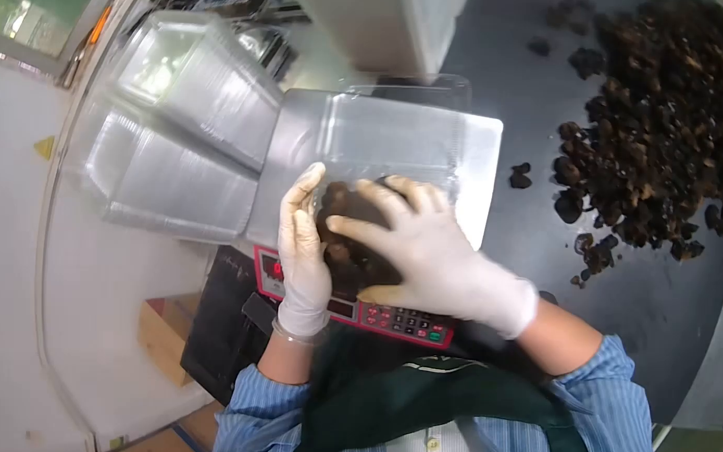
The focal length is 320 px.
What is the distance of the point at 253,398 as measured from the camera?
0.30m

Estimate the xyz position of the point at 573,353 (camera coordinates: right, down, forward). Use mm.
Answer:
(199, 125, 237)

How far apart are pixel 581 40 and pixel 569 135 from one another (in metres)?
0.18

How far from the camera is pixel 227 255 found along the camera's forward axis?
2.783 feet

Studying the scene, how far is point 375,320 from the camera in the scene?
41.8 cm

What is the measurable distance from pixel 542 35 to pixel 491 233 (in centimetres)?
34.0

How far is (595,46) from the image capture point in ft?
1.16

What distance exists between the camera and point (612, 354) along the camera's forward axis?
222 mm

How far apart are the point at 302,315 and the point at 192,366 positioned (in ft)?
2.63

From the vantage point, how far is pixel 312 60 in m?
0.51

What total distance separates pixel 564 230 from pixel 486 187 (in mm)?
167

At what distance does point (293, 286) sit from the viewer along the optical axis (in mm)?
273

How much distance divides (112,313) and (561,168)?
4.265 feet

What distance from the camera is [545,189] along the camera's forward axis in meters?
0.40

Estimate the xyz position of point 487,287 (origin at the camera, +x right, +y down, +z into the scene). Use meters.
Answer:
(0.100, 0.050, 0.240)

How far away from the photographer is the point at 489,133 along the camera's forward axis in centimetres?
33.4

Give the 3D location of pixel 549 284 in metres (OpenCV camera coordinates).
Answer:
(0.266, 0.087, 0.393)

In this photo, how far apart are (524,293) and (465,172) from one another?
0.15 metres
